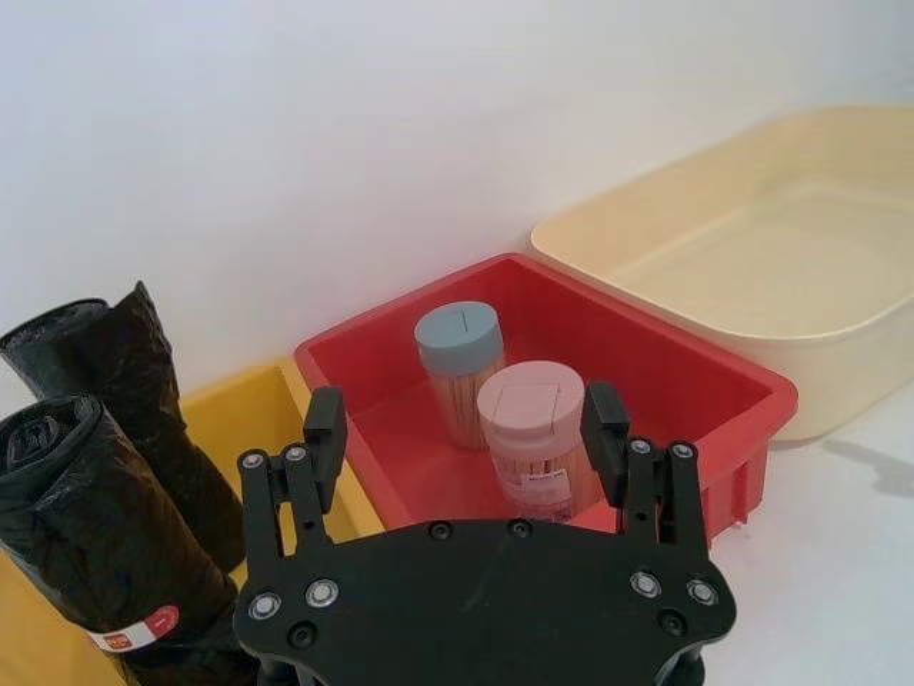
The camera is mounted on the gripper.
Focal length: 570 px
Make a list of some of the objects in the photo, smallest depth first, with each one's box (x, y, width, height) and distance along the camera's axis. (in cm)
black garbage bag roll: [0, 396, 257, 290]; 16.8 cm
black garbage bag roll: [0, 282, 244, 290]; 25.0 cm
pink lid toothpick container: [477, 362, 124, 160]; 25.1 cm
red plastic bin: [296, 254, 501, 282]; 30.2 cm
blue lid toothpick container: [414, 302, 90, 148]; 31.3 cm
yellow plastic bin: [0, 359, 381, 327]; 37.6 cm
beige plastic basin: [533, 107, 381, 333]; 48.0 cm

